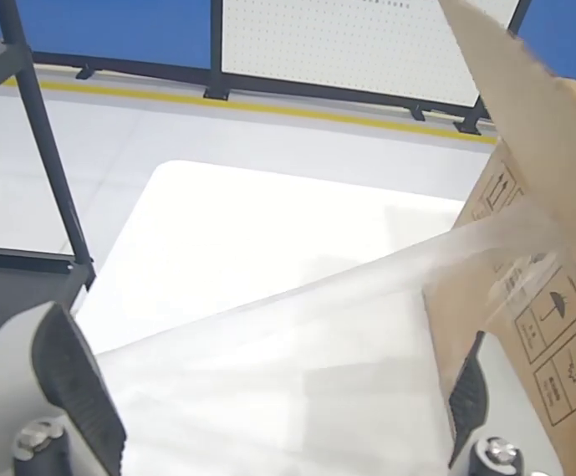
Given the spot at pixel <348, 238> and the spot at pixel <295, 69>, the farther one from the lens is the spot at pixel <295, 69>.
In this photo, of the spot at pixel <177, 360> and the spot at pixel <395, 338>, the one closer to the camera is the spot at pixel <177, 360>.
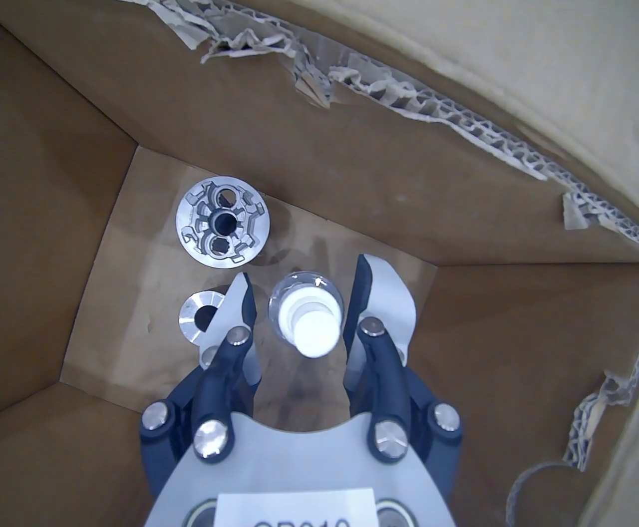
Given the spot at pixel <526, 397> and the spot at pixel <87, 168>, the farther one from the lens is the spot at pixel <87, 168>.
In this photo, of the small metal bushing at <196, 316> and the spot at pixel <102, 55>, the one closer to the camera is the spot at pixel <102, 55>.
